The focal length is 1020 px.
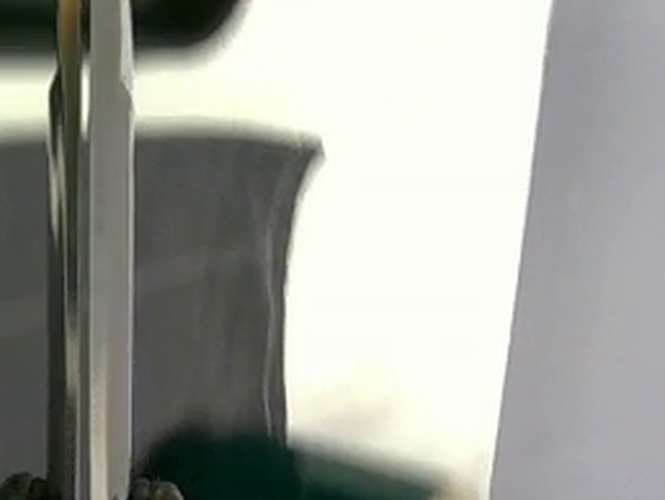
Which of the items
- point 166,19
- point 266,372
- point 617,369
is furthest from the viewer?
point 617,369

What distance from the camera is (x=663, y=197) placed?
27.50 inches

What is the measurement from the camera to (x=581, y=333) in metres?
0.730

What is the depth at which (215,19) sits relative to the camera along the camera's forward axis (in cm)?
33.3

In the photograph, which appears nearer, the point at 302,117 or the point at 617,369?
the point at 302,117

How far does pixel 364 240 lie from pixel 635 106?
0.280 m

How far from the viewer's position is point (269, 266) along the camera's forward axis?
0.416 meters

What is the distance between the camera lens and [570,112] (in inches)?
28.16

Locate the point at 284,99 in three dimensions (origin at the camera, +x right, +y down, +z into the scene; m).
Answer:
(-0.020, -0.058, 0.412)

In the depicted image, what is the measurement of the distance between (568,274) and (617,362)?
2.64 inches

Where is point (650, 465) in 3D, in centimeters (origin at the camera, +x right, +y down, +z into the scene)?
(21.1, 14.7, 71.9)

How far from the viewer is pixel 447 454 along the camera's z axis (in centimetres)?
62.9

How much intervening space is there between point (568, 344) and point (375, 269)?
0.902 ft

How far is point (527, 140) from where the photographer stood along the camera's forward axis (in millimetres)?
647

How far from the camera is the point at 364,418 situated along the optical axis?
0.518 meters

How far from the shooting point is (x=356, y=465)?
0.349m

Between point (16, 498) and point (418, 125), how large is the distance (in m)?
0.416

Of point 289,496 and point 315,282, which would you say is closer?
point 289,496

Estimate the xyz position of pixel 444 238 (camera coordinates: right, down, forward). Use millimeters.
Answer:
(58, -5, 570)

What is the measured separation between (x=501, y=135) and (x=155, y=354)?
31.4 cm

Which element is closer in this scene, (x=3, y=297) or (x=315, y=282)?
(x=3, y=297)

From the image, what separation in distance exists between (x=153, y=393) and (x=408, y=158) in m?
0.207

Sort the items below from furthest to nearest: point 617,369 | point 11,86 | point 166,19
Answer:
point 617,369
point 166,19
point 11,86
